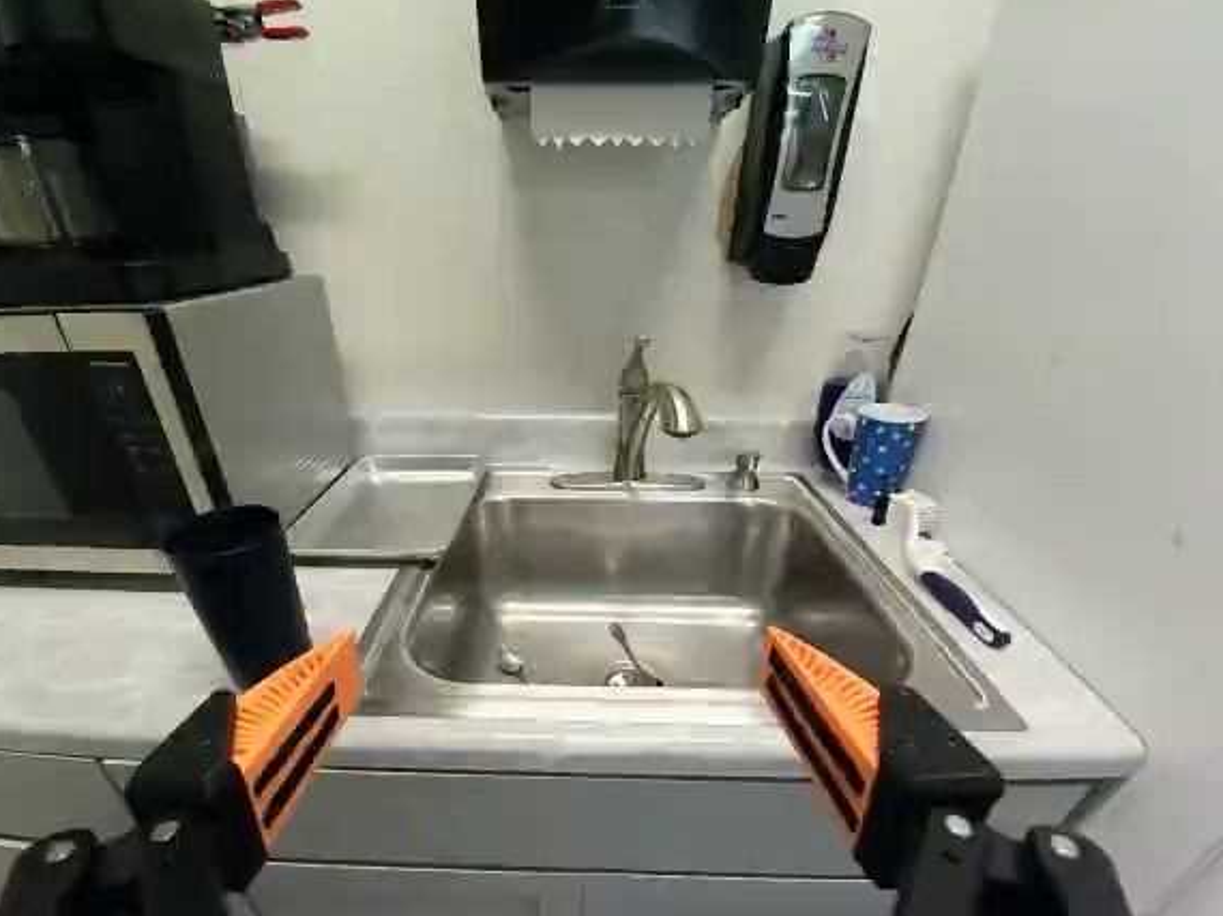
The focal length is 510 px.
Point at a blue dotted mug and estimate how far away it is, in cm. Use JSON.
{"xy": [891, 430], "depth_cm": 71.8}
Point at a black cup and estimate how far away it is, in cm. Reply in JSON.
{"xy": [228, 554], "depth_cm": 39.9}
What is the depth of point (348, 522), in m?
0.760
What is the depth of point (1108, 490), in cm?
46.0
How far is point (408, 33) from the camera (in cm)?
67.4
